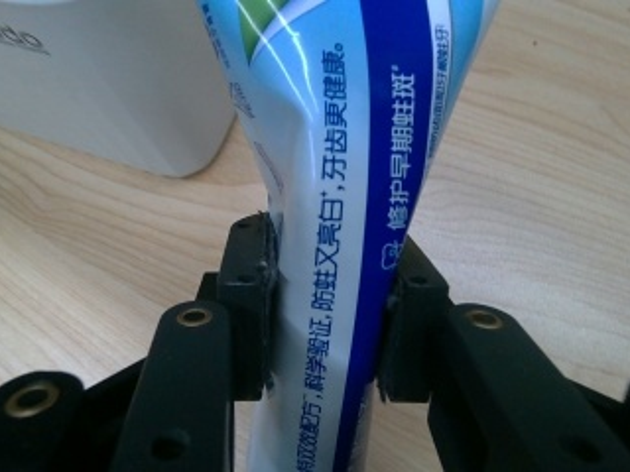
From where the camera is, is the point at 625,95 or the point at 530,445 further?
the point at 625,95

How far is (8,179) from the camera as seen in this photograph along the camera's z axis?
20.6 centimetres

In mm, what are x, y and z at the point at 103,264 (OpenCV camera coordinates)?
(-99, 13, 192)

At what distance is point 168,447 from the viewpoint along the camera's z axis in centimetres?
4.8

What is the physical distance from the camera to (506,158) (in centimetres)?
20.6

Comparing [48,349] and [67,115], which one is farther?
[48,349]

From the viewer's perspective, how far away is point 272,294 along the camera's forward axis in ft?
0.265

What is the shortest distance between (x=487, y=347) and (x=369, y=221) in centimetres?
2.6

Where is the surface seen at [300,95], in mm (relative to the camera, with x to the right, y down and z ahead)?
(-2, -20, 61)

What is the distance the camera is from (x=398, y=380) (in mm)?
81

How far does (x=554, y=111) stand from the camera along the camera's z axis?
213mm

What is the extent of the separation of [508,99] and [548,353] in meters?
0.119

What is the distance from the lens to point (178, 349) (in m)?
0.062

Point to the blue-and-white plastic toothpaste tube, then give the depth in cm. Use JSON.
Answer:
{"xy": [335, 177], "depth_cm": 6.5}

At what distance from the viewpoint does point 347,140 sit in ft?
0.206

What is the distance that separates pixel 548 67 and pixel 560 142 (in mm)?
42

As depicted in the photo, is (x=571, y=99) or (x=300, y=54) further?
(x=571, y=99)

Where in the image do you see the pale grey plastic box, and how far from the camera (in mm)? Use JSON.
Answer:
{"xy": [87, 79], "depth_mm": 127}
